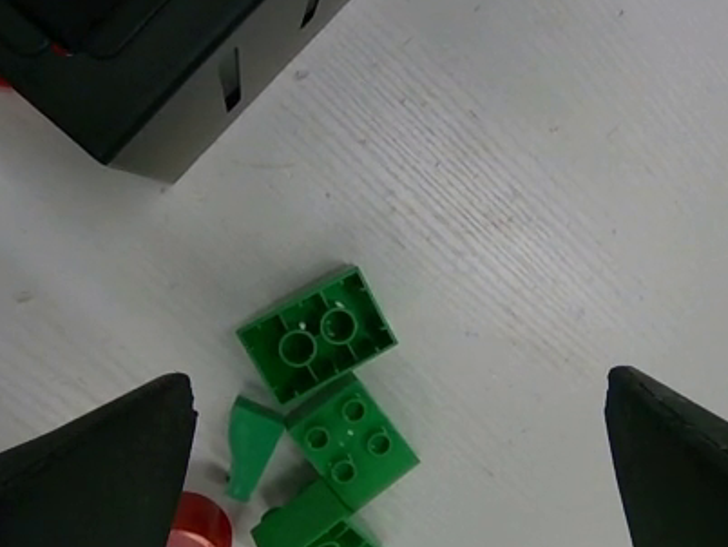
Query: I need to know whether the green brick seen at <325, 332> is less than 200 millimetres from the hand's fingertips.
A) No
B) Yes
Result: B
